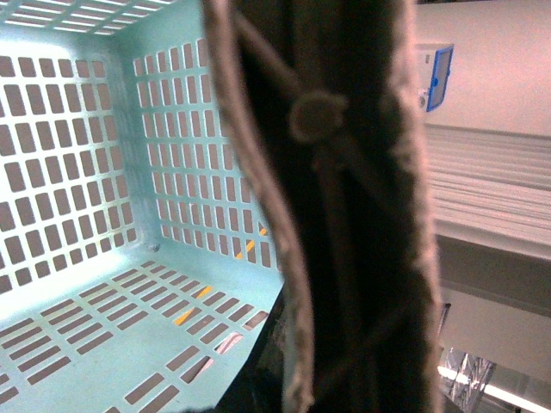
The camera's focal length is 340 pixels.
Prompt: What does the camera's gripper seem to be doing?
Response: Reaching into a basket

Prompt: Does the camera see the point at (109, 340) from a shorter distance than the point at (148, 300)? Answer yes or no.
Response: Yes

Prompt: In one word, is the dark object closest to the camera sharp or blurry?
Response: Blurry

Prompt: The basket seen at (87, 172) is less than 50 centimetres from camera, true? Answer yes or no.
Response: Yes

Prompt: Distance, the basket seen at (87, 172) to the point at (148, 300)? Roughly is fine.
Response: 12 centimetres

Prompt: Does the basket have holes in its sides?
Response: Yes, it does

